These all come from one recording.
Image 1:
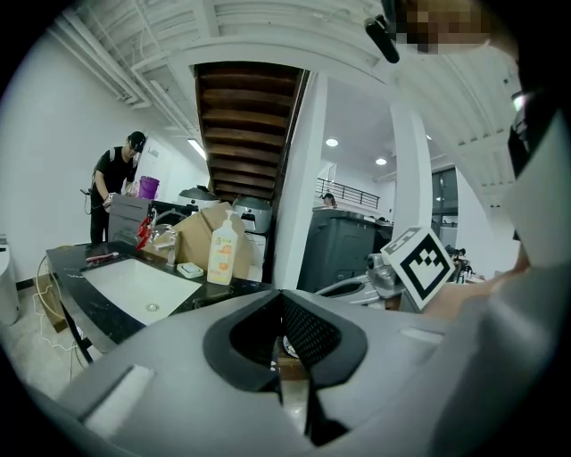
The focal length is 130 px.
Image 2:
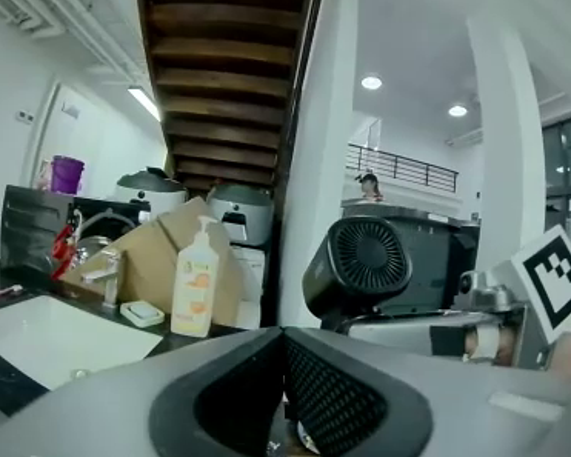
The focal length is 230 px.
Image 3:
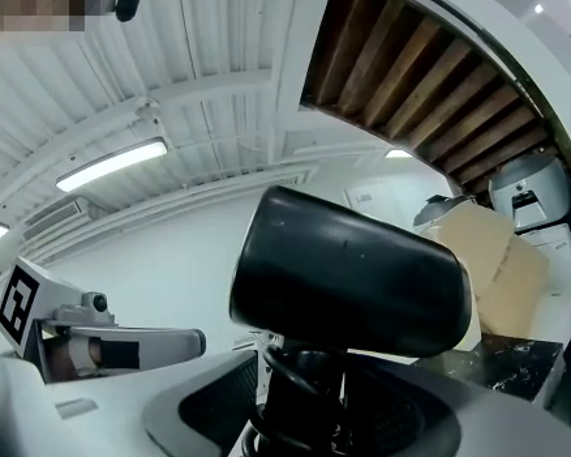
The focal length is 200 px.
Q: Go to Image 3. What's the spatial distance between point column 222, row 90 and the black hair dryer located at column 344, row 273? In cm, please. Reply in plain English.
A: roughly 200.3 centimetres
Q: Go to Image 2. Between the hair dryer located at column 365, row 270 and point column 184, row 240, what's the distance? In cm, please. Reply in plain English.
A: Roughly 57.5 centimetres.
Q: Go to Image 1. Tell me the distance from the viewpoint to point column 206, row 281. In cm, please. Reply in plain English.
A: About 50.3 centimetres from the camera.
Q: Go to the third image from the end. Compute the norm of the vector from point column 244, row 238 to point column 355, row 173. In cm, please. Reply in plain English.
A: Straight line: 569.0 centimetres.
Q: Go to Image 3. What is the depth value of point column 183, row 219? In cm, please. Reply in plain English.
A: Roughly 286.5 centimetres.
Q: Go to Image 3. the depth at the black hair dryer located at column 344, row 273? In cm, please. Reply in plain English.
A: It's about 6.8 centimetres away.
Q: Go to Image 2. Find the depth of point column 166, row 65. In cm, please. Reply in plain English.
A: 167.0 centimetres or so.
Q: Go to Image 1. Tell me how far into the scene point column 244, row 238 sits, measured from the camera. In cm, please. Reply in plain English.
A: Somewhere near 100.6 centimetres.
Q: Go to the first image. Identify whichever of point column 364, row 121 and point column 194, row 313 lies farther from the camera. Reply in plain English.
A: Farther: point column 364, row 121
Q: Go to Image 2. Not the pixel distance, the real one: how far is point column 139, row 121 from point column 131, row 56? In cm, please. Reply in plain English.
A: ~161.7 centimetres
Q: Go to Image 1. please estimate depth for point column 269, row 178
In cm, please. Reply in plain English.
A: Around 237.6 centimetres.
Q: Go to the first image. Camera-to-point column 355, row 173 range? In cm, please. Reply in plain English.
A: Looks like 501.6 centimetres.
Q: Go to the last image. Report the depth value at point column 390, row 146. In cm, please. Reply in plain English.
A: It's 291.0 centimetres away.
